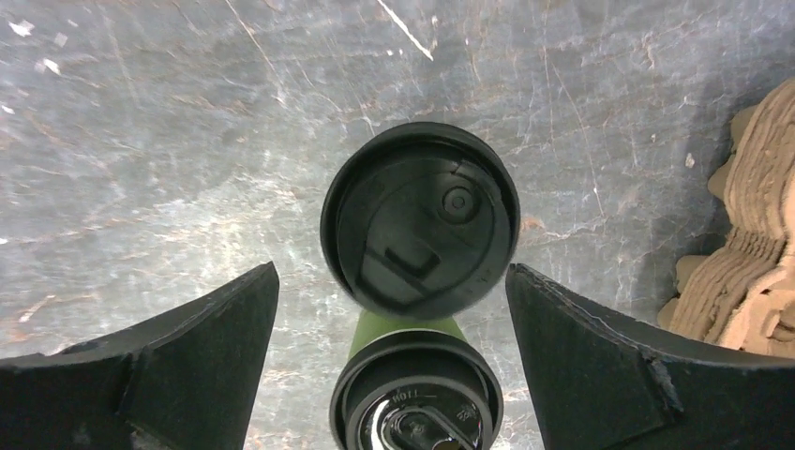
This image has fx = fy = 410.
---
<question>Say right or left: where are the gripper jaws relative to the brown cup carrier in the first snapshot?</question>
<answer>left</answer>
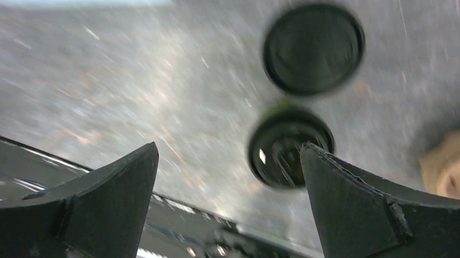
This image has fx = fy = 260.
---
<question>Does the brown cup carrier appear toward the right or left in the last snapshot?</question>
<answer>right</answer>
